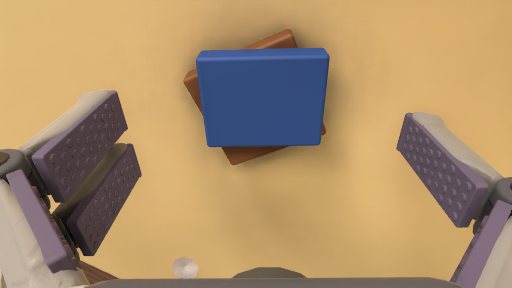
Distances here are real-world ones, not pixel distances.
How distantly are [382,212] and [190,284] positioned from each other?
0.734 feet

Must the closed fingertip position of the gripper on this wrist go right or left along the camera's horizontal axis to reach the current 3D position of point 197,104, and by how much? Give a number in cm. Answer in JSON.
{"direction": "left", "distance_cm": 3.5}

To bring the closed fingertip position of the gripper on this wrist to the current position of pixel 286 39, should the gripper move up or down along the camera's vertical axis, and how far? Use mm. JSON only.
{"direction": "up", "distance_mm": 44}

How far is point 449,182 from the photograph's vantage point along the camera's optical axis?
0.098 m

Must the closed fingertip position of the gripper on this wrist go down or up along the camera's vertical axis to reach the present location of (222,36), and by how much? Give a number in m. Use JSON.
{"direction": "up", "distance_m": 0.050}

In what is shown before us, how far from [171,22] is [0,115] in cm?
12.4

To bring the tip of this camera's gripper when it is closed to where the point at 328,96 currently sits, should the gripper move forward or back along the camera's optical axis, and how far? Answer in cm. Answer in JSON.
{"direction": "forward", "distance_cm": 3.7}

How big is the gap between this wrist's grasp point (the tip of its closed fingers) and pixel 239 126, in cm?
2.1

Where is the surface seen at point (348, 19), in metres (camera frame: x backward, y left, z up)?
(-0.148, -0.046, 0.062)

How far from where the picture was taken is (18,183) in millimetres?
73

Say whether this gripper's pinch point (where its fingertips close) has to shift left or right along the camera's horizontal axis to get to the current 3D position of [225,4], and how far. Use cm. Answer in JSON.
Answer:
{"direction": "left", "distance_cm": 1.8}

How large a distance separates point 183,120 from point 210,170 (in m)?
0.040

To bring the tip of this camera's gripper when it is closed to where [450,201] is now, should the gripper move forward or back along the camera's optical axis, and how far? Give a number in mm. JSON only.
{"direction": "back", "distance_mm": 35}

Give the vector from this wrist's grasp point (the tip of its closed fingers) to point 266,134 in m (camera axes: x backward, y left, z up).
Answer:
(-0.019, -0.002, 0.000)

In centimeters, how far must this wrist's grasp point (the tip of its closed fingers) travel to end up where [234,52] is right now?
4.0

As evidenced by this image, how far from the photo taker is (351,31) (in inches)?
5.93

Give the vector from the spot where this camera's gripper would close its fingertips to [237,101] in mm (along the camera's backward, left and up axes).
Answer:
(-9, 12, 15)

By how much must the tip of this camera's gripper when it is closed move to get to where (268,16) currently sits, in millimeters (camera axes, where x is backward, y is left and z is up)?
(-15, -3, 58)

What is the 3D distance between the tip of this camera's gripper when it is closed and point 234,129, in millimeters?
23

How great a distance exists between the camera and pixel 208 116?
14.6 cm
